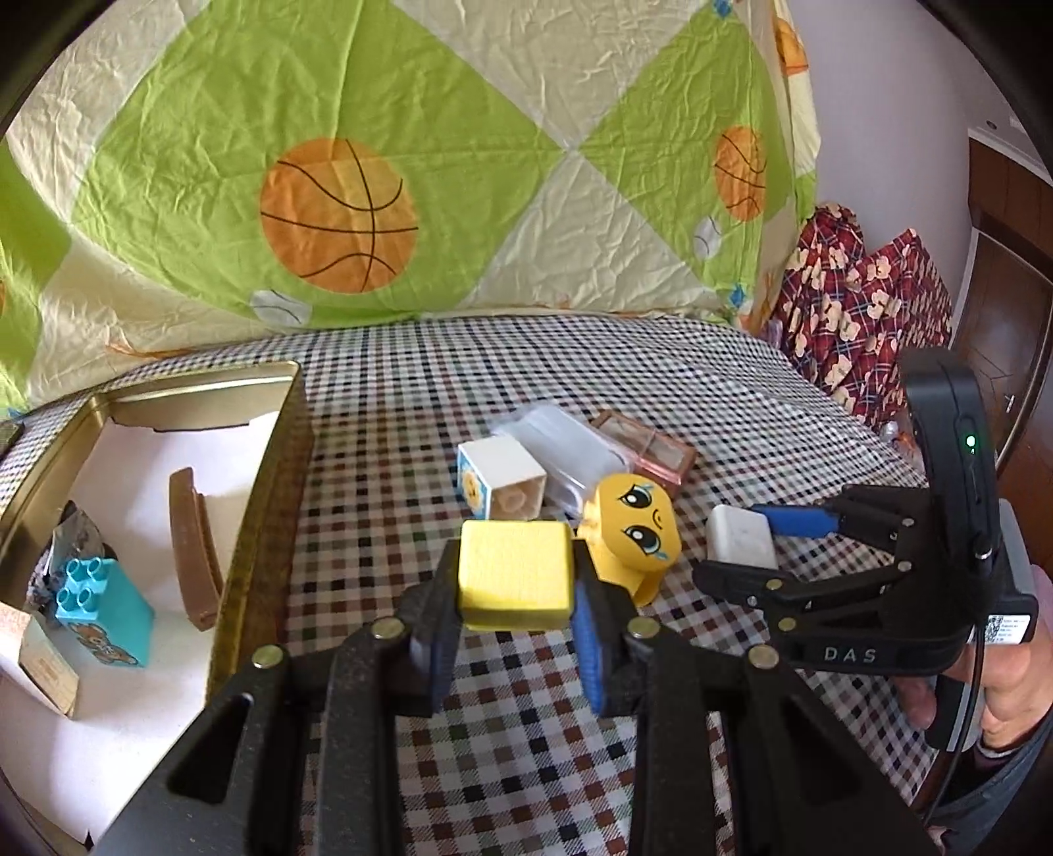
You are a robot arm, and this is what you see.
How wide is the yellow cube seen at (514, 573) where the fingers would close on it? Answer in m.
0.029 meters
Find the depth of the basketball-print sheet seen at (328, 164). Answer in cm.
26.5 centimeters
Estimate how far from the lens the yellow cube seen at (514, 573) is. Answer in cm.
10.0 centimeters
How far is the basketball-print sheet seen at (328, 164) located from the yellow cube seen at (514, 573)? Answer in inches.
14.6 inches
